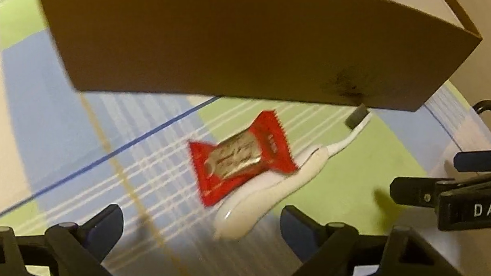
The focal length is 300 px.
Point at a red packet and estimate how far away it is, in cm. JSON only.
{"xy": [223, 166], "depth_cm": 19.5}
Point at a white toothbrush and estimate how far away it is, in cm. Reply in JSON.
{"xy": [245, 206], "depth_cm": 18.8}
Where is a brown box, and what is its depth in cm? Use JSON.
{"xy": [196, 30], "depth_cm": 18.2}
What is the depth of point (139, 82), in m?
0.23
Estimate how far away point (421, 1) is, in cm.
22.9
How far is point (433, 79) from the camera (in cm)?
20.9
